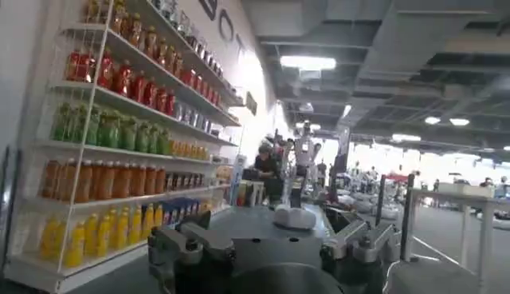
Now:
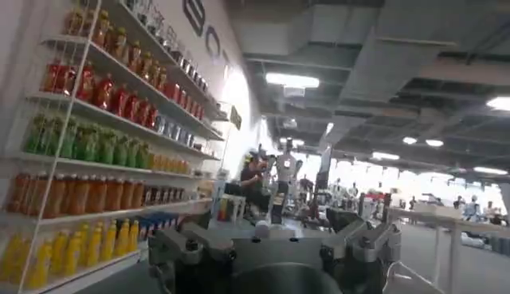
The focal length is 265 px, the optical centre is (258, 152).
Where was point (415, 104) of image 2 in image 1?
[439, 81]
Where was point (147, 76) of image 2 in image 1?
[163, 62]
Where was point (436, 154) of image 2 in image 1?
[461, 134]
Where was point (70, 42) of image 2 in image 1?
[89, 30]
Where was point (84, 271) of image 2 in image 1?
[114, 252]
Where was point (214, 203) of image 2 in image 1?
[233, 189]
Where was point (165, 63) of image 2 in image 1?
[180, 48]
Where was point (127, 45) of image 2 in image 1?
[142, 31]
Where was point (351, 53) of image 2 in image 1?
[370, 30]
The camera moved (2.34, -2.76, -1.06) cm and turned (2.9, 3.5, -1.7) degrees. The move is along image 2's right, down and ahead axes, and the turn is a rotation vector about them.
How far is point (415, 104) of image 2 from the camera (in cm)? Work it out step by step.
Same point in image 1: (439, 81)
Lens distortion: small
Corrected for the turn = (439, 81) rotated by (-2.9, -3.5, 1.7) degrees = (416, 102)
Shift in y = 102 − 104 = -2 px, too small to triangulate
Estimated depth ≈ 701.3 cm
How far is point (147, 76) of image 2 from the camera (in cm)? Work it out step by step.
Same point in image 1: (163, 62)
Lens distortion: small
Corrected for the turn = (163, 62) rotated by (-2.9, -3.5, 1.7) degrees = (149, 72)
Shift in y = 72 − 76 = -4 px, too small to triangulate
Estimated depth ≈ 194.0 cm
